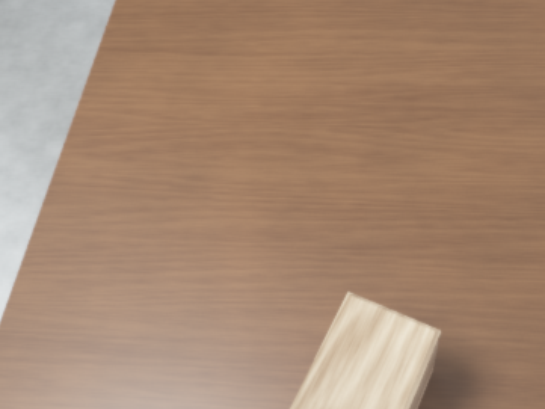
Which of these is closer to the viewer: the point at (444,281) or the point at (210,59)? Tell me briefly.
Going with the point at (444,281).

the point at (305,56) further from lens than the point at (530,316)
yes

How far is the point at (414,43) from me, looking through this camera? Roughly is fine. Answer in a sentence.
It's 323 millimeters away.

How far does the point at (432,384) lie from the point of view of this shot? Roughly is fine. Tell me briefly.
235 millimeters from the camera.

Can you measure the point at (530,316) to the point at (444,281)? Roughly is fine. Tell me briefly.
approx 36 millimeters

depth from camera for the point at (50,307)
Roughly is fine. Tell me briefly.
279 millimeters or so.

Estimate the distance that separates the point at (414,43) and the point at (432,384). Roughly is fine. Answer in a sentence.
It's about 178 millimeters.

